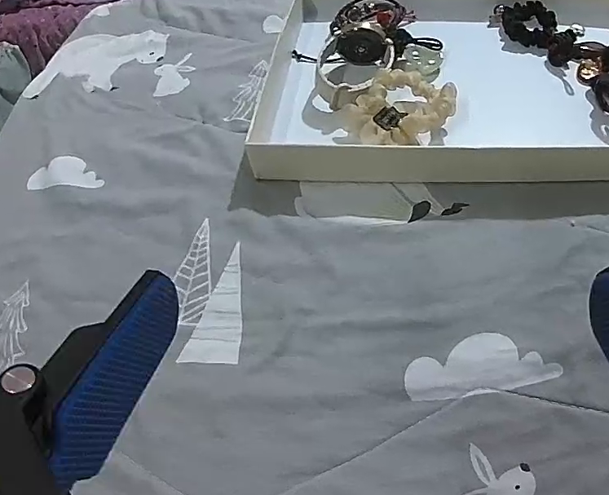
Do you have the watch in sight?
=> Yep.
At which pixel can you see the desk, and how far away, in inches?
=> Not visible.
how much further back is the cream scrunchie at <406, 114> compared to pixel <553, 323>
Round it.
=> ~4 inches.
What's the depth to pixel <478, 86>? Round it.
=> ~15 inches.
